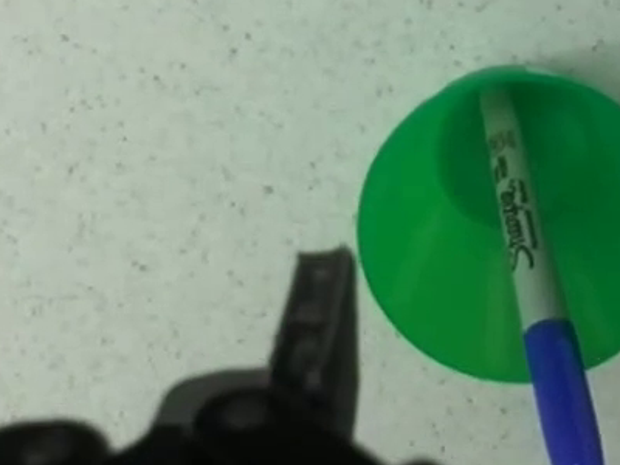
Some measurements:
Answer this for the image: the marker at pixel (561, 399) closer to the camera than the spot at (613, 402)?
yes
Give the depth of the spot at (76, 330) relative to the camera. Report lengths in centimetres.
38.6 centimetres
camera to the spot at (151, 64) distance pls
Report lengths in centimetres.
35.3 centimetres
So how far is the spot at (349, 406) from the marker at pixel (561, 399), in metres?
0.120 metres
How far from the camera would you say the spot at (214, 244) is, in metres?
0.368 metres
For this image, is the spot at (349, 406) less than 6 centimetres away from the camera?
no
